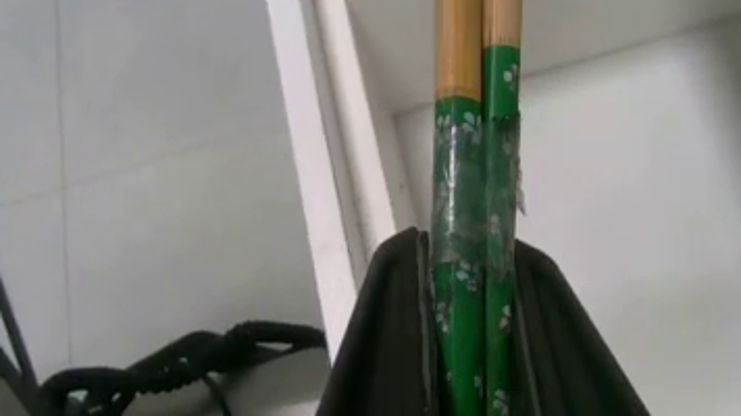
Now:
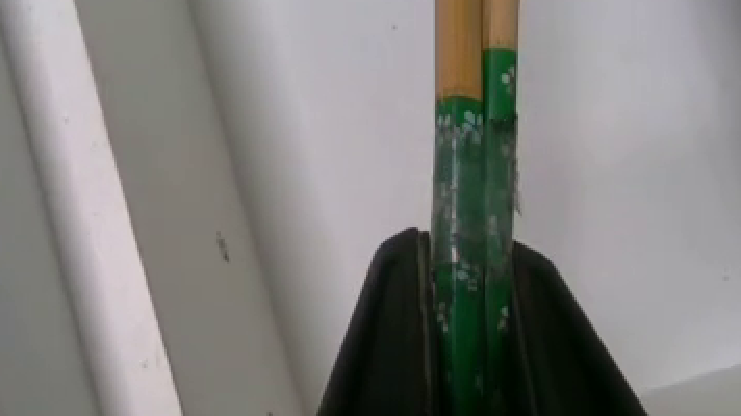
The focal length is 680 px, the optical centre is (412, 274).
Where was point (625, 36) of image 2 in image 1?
[698, 220]
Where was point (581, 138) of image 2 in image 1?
[670, 284]
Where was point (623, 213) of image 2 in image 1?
[699, 333]
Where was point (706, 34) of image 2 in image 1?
out of view
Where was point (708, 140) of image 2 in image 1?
out of view
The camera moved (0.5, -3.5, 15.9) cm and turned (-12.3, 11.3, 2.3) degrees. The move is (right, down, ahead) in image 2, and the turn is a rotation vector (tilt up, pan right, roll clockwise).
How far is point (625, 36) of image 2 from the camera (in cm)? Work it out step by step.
Match in image 1: (698, 220)
Lens distortion: small
With the camera's turn undone = (698, 220) rotated by (12.3, -11.3, -2.3) degrees = (553, 67)
Parallax in x = 553 - 625 = -72 px
Pixels from centre = 553 - 412 = 141 px
Depth = (focal length * move right - pixels from centre * move ahead) / parallax = (680 * 0.5 - 141 * 15.9) / (-72) = (340 - 2241.9) / (-72) = -1901.9 / (-72) = 26.4 cm
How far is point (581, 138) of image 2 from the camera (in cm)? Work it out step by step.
Match in image 1: (670, 284)
Lens distortion: small
With the camera's turn undone = (670, 284) rotated by (12.3, -11.3, -2.3) degrees = (526, 132)
Parallax in x = 526 - 581 = -55 px
Pixels from centre = 526 - 412 = 114 px
Depth = (focal length * move right - pixels from centre * move ahead) / parallax = (680 * 0.5 - 114 * 15.9) / (-55) = (340 - 1812.6) / (-55) = -1472.6 / (-55) = 26.8 cm
